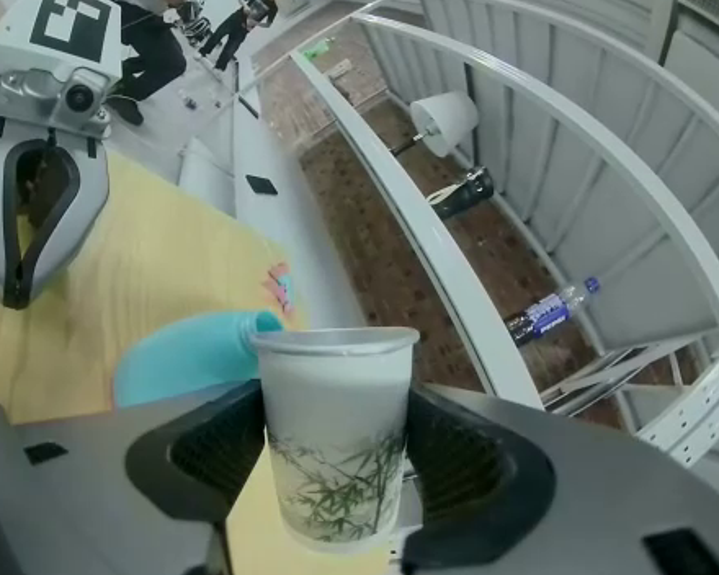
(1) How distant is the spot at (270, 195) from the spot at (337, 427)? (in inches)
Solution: 35.9 inches
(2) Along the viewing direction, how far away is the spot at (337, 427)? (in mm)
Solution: 66 millimeters
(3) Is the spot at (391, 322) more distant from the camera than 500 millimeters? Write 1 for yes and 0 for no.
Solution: 1
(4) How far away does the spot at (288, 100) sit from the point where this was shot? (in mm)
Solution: 2072 millimeters
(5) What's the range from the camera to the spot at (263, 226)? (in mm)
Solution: 701 millimeters
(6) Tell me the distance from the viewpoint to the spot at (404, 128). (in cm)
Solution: 135.4 centimeters
